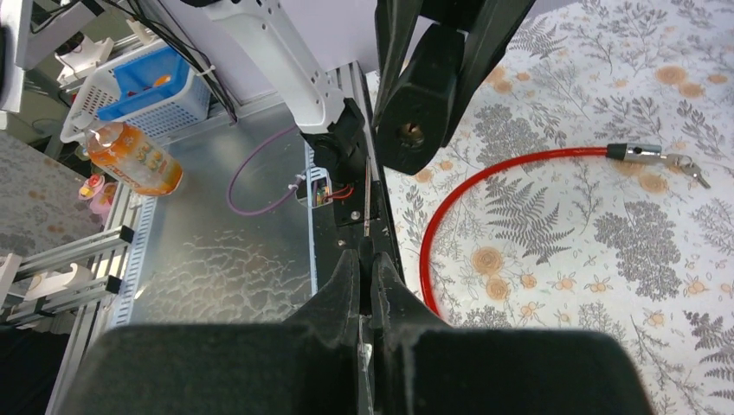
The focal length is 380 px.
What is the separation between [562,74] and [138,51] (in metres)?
0.96

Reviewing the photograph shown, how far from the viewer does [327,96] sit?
0.48 m

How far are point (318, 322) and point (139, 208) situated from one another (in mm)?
835

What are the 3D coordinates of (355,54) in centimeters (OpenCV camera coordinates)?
(-3.3, -33.7, 79.7)

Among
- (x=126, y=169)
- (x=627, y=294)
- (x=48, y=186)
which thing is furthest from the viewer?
(x=48, y=186)

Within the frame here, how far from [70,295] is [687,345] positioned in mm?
920

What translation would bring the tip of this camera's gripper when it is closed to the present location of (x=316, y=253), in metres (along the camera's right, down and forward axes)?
(-0.083, 0.047, 0.431)

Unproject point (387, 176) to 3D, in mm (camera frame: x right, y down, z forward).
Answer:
(28, -58, 621)

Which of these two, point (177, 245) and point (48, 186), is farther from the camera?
point (48, 186)

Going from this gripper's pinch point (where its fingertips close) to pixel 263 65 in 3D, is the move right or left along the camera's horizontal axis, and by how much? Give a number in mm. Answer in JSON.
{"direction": "left", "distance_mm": 121}

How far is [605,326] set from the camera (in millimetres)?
420

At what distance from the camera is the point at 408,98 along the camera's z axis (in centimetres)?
15.4

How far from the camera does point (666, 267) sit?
1.416ft

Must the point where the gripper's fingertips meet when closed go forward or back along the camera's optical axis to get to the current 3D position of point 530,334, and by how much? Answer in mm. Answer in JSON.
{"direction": "back", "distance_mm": 116}

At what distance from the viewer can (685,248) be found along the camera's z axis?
436 millimetres

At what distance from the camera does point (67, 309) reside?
67.5 centimetres

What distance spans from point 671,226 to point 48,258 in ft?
3.49

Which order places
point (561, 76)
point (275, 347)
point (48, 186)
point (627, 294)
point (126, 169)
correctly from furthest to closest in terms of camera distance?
point (48, 186) → point (126, 169) → point (561, 76) → point (627, 294) → point (275, 347)

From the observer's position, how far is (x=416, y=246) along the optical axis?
0.54m

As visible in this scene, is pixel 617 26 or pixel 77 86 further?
pixel 77 86

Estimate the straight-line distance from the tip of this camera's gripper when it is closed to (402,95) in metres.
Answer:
0.07

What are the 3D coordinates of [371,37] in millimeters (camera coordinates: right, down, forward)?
(2, -360, 769)

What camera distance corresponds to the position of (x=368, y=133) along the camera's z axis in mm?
686

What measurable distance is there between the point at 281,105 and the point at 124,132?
0.30m

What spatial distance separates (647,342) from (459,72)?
405mm

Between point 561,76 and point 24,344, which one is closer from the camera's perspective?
point 561,76

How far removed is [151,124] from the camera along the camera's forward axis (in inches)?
32.34
